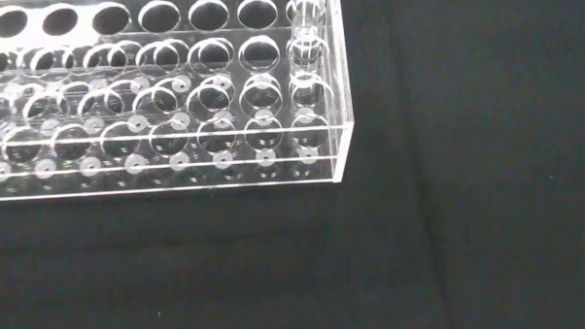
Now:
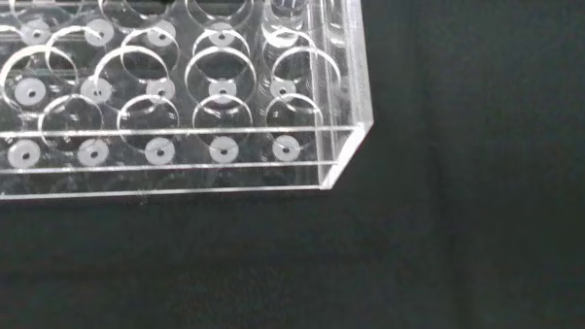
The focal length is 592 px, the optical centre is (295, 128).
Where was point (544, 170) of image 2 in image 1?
[501, 164]
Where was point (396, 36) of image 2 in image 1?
[388, 74]
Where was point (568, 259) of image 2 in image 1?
[520, 227]
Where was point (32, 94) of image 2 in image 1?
[138, 125]
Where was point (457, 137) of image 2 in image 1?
[434, 143]
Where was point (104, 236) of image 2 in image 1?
[187, 217]
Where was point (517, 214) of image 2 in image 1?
[480, 196]
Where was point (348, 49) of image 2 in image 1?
[339, 78]
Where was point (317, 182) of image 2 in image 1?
[330, 176]
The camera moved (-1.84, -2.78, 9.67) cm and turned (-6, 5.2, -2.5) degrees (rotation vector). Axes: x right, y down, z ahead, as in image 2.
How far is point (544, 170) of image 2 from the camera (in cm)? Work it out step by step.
Same point in image 1: (501, 164)
Lens distortion: small
Without the rotation = (501, 164) rotated by (6, -5.2, 2.5) degrees = (442, 109)
Shift in x = 442 - 544 = -102 px
Pixels from centre = 442 - 295 = 147 px
Depth = (focal length * move right - pixels from centre * move ahead) / shift = (592 * (-1.84) - 147 * 9.67) / (-102) = (-1089.28 - 1421.49) / (-102) = -2510.77 / (-102) = 24.6 cm
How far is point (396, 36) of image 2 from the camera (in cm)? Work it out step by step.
Same point in image 1: (388, 74)
Lens distortion: small
Without the rotation = (388, 74) rotated by (6, -5.2, 2.5) degrees = (338, 15)
Shift in x = 338 - 396 = -58 px
Pixels from centre = 338 - 295 = 43 px
Depth = (focal length * move right - pixels from centre * move ahead) / shift = (592 * (-1.84) - 43 * 9.67) / (-58) = (-1089.28 - 415.81) / (-58) = -1505.09 / (-58) = 25.9 cm
